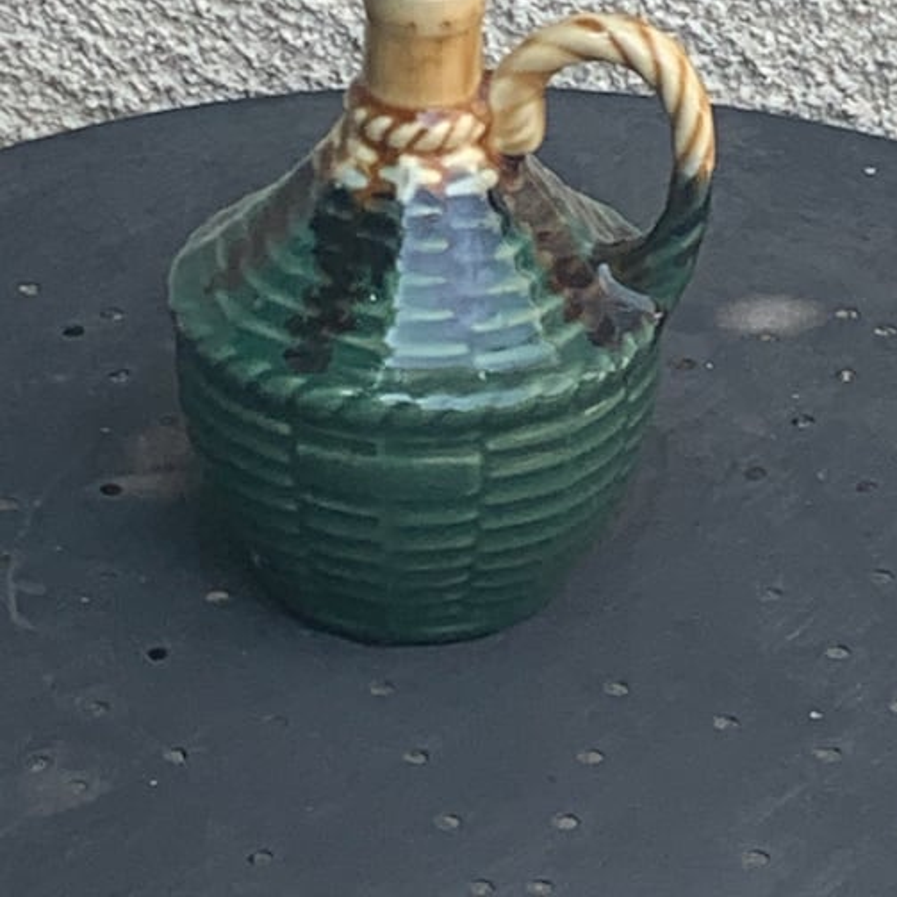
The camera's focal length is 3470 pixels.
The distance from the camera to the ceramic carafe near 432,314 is 95 cm.
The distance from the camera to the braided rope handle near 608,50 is 95 cm.
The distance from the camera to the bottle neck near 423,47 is 94 cm.
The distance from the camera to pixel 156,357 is 113 cm.
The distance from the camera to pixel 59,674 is 99 cm.
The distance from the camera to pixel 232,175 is 123 cm.
